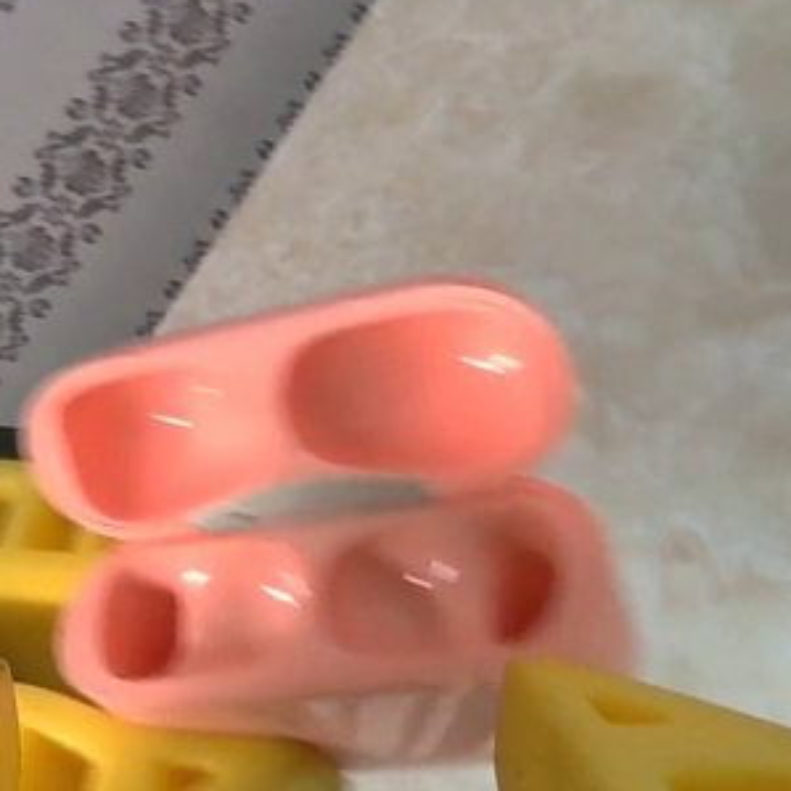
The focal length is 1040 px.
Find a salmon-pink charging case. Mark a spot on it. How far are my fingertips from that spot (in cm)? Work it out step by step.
Where the fingertips would meet: at (258, 708), depth ≈ 9.3 cm
Salmon-pink charging case: at (361, 636), depth ≈ 10.2 cm
Ahead = object depth − fingertip depth = 10.2 − 9.3 = 0.9 cm
Right of the fingertips ≈ 1.0 cm
Down from the fingertips ≈ -0.4 cm
Distance = √(ahead² + right² + down²) = √(0.9² + 1.0² + (-0.4)²) = 1.4 cm
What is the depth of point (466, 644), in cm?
9.8
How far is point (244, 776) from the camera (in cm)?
10.7
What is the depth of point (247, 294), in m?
0.613
